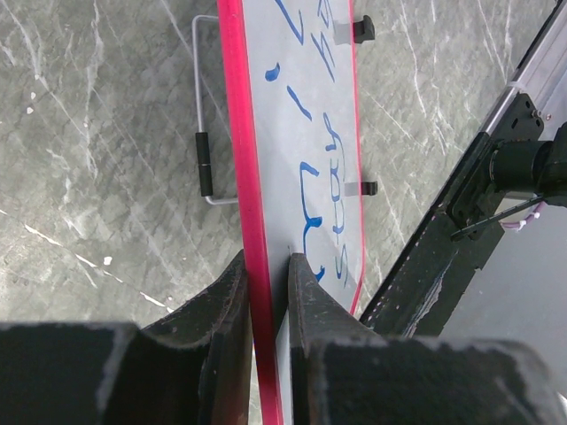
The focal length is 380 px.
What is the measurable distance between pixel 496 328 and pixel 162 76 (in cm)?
54.2

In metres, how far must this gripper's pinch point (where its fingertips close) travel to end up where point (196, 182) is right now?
0.20

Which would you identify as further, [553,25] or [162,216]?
[553,25]

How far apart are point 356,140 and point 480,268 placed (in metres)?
0.29

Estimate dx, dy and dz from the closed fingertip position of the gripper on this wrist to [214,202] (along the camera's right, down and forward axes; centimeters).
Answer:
(-5.6, -2.7, 18.5)

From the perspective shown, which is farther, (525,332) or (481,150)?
(525,332)

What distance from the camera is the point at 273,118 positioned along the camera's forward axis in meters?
0.13

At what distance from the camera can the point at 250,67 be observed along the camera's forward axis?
110mm

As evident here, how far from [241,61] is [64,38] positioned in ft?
0.77

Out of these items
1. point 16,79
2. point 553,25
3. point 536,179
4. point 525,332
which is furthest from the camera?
point 525,332

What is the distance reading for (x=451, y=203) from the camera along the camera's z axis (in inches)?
18.18

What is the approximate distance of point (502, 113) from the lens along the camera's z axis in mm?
485

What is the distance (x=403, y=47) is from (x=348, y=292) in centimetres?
28.2

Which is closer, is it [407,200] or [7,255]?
[7,255]

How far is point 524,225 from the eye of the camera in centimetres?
52.8

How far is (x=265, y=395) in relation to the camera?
120mm

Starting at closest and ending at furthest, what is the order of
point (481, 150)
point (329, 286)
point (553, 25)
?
1. point (329, 286)
2. point (481, 150)
3. point (553, 25)

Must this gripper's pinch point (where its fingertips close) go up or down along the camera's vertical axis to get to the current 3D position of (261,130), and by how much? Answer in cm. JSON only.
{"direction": "up", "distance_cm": 4.4}

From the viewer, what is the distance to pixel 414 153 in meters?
0.43

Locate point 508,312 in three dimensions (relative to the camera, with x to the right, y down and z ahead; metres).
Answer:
(0.331, 0.148, 0.550)

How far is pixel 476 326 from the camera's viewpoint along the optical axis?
0.52 m

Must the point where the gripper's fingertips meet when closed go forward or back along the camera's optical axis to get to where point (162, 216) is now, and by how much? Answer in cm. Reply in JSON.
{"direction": "forward", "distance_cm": 17.0}

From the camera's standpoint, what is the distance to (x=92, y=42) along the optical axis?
28.1 cm

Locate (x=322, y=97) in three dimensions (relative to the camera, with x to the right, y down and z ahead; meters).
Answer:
(0.021, -0.064, 0.212)

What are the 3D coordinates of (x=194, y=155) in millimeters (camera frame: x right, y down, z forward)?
(-75, -48, 325)

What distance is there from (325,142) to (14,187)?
222 mm

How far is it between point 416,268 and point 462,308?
11.0 cm
